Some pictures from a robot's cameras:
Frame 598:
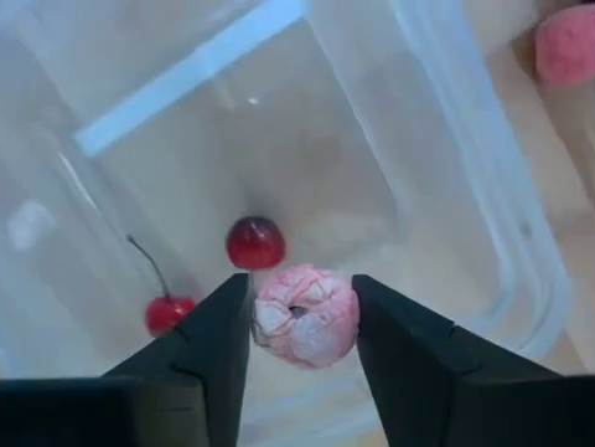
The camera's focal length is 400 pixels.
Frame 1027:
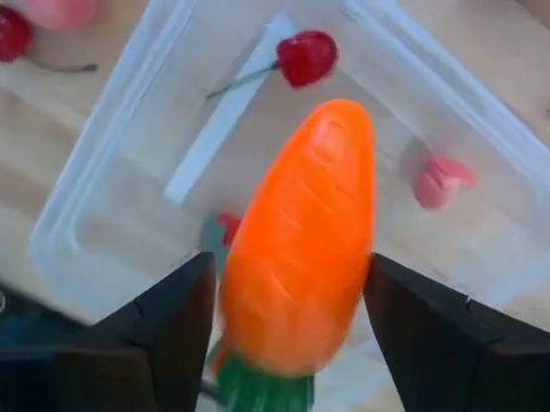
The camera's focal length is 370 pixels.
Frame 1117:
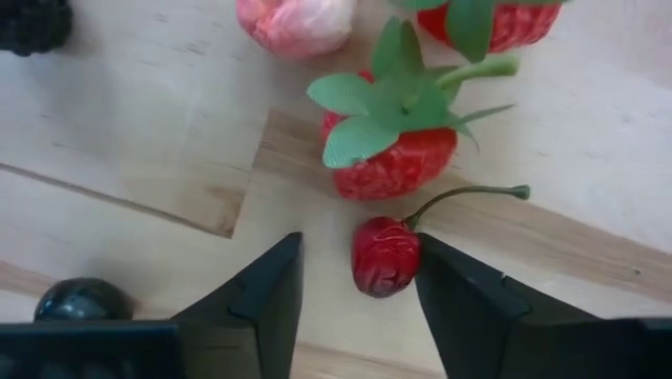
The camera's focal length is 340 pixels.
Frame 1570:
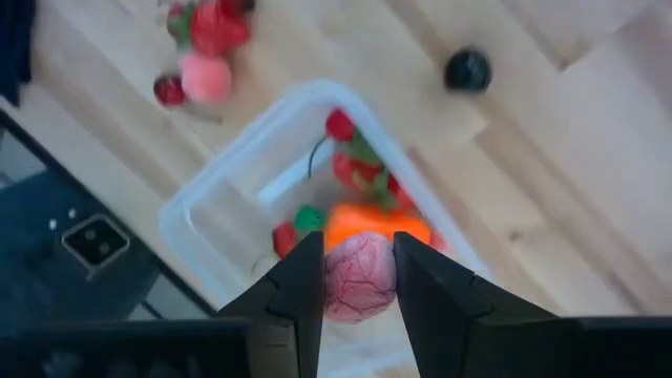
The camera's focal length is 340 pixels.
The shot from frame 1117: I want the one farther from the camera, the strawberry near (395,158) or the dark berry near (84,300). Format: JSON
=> {"result": "dark berry"}
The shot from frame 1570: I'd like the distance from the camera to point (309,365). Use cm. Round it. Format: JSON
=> {"result_cm": 7}
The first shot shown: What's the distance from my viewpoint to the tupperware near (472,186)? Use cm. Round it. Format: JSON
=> {"result_cm": 18}
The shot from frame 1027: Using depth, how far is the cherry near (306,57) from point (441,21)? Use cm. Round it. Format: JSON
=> {"result_cm": 6}
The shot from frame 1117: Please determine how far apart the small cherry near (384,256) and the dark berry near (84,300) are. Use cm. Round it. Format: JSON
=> {"result_cm": 9}
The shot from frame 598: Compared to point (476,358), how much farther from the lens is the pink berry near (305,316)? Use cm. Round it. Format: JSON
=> {"result_cm": 3}
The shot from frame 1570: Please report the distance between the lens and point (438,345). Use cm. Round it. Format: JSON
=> {"result_cm": 7}
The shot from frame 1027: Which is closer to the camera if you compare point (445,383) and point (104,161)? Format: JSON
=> {"result": "point (445,383)"}
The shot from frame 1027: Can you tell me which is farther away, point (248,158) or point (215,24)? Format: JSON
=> {"result": "point (248,158)"}
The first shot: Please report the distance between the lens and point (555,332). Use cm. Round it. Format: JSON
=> {"result_cm": 19}
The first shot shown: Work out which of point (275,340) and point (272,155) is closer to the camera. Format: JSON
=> {"result": "point (275,340)"}
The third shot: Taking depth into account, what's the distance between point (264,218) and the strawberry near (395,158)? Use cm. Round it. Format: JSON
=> {"result_cm": 5}
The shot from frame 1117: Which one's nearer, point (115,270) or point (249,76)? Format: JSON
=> {"result": "point (249,76)"}
